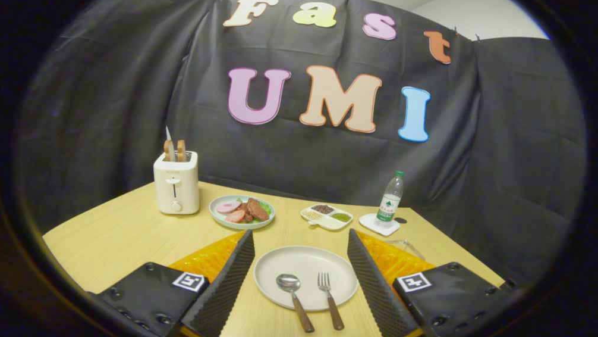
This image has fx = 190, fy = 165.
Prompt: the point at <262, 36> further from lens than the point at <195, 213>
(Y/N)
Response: Y

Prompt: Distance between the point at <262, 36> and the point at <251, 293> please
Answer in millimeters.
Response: 1026

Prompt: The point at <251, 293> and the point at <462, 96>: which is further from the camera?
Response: point at <462, 96>

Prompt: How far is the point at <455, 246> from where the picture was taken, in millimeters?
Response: 476

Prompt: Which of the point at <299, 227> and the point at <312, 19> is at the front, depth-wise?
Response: point at <299, 227>

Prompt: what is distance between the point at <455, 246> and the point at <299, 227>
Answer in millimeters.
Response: 580

